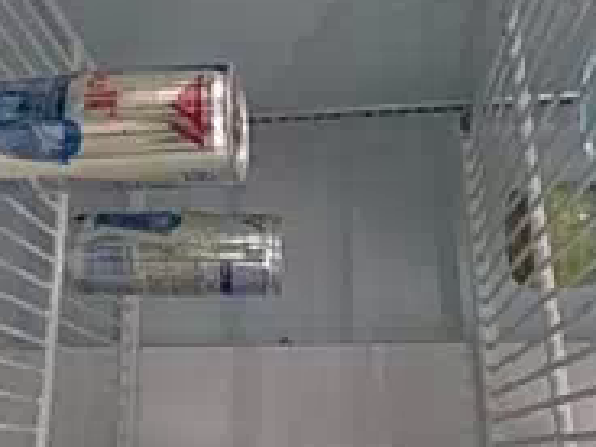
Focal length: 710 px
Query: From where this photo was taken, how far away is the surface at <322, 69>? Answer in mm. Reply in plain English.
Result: From the viewpoint of this photo, the surface at <322, 69> is 531 mm away.
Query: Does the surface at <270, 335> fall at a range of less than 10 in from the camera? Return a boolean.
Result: False
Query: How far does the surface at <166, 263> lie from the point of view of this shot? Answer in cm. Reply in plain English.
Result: Looking through the camera, the surface at <166, 263> is about 42.2 cm away.
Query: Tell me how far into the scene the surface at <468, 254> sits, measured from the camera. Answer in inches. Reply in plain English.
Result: From the lens, the surface at <468, 254> is about 23.6 in away.
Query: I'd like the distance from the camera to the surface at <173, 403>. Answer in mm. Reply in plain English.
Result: The range from the camera to the surface at <173, 403> is 556 mm.
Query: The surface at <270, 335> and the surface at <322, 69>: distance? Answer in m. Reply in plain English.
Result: The distance separating the surface at <270, 335> and the surface at <322, 69> is roughly 0.219 m.
